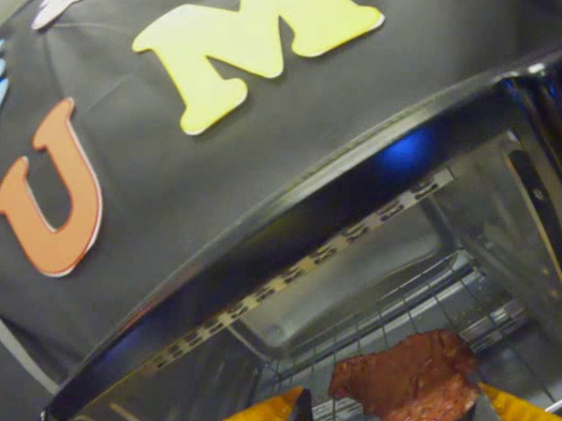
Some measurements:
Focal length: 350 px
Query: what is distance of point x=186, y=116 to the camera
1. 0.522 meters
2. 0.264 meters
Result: 1. 0.522 meters
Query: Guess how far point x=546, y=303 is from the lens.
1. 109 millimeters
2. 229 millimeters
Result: 1. 109 millimeters
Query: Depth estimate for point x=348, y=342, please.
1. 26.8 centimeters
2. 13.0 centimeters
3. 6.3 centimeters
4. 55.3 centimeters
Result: 1. 26.8 centimeters
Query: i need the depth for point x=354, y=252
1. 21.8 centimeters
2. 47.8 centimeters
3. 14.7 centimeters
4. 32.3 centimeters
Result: 4. 32.3 centimeters
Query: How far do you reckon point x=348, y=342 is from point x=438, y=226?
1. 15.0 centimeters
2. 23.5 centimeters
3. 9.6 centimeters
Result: 1. 15.0 centimeters
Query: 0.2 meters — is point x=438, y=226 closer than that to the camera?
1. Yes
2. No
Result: 2. No
